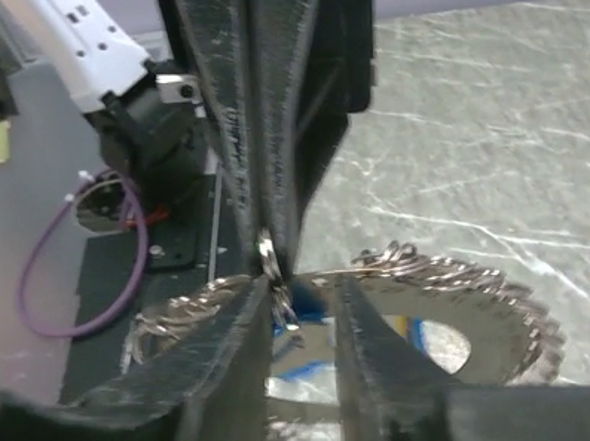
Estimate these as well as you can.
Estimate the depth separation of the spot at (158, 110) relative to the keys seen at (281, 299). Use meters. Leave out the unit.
0.342
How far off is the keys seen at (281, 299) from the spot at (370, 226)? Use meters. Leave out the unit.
0.402
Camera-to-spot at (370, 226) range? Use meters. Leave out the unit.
0.554
